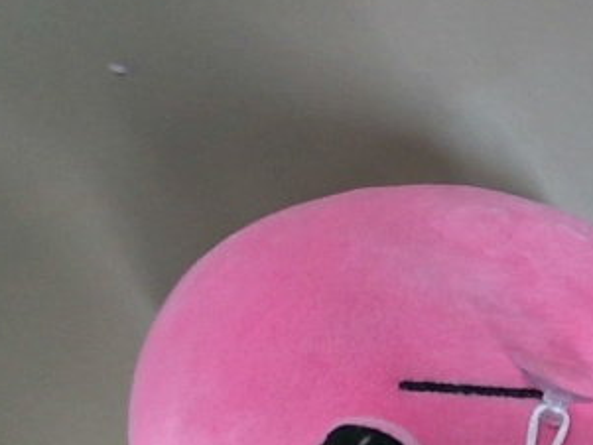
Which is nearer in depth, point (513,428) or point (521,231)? point (513,428)
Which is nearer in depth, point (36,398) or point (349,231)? point (349,231)
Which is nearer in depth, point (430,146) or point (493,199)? point (493,199)
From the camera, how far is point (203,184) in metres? 0.373
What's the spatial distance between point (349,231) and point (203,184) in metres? 0.151
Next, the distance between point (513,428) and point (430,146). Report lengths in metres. 0.191
